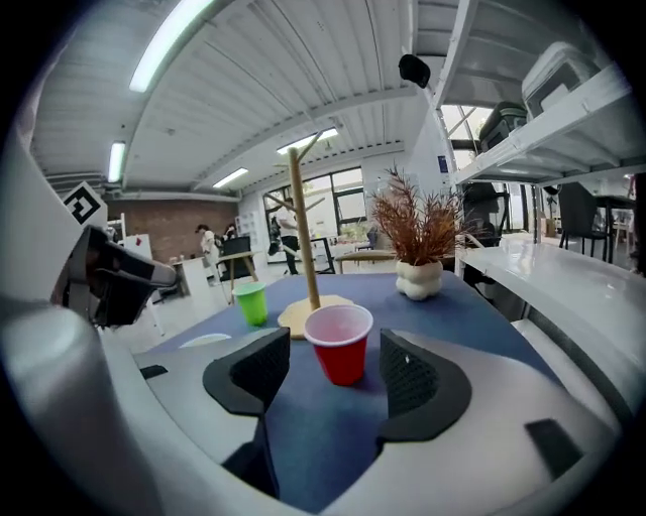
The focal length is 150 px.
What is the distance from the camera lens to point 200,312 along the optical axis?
1778 millimetres

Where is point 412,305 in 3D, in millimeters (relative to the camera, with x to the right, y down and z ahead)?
(166, 101, 284)

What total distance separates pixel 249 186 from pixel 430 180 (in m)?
5.41

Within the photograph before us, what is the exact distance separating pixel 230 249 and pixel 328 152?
3258 mm

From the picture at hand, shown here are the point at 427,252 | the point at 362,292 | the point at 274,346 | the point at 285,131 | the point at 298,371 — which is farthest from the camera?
the point at 285,131

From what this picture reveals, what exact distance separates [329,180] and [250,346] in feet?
15.15

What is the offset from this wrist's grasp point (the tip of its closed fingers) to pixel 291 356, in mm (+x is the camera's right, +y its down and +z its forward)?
(-52, 92, 89)

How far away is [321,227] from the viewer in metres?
4.41

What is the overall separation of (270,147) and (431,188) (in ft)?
12.36

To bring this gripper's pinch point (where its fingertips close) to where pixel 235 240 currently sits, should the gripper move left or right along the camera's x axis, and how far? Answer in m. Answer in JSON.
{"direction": "left", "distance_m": 1.588}

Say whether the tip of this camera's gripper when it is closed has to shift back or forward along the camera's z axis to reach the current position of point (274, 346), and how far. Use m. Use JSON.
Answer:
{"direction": "back", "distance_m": 0.031}

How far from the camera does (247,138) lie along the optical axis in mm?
2242

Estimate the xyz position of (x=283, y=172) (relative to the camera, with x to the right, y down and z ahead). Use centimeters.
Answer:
(-146.9, -255.7, 417.0)

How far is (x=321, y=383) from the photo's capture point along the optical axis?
0.15 m

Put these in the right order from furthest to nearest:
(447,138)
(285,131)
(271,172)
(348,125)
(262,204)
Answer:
(262,204) > (271,172) > (348,125) > (285,131) > (447,138)

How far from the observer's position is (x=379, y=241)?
3.37 meters

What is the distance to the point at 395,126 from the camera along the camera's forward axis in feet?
7.98

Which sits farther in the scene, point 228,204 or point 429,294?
point 228,204

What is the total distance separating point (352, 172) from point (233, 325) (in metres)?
4.43

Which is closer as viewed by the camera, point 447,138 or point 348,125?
point 447,138

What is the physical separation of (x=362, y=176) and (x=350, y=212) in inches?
39.35

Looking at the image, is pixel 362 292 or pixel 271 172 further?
pixel 271 172

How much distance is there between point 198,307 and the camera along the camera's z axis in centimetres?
195.7

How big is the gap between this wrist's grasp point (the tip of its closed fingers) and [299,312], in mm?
220

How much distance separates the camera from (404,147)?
305.1 centimetres

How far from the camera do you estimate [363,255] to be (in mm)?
815

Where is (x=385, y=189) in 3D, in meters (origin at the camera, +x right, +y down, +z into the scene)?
(1.191, -1.493, 3.136)
